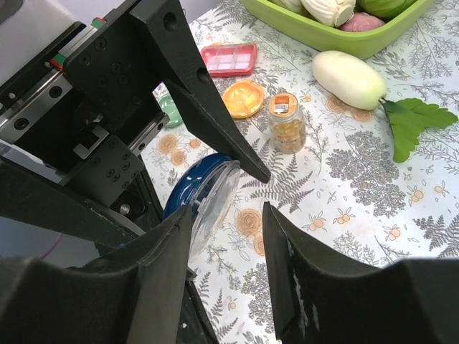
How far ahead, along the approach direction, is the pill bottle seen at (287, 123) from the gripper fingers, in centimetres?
approximately 20.7 cm
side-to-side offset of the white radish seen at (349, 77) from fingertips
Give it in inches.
right: 6.7 in
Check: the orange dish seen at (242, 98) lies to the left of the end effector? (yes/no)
no
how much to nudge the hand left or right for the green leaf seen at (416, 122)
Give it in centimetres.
right: 24.6 cm
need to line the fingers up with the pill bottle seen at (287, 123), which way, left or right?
right
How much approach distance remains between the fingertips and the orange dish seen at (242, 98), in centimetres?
approximately 33.5 cm
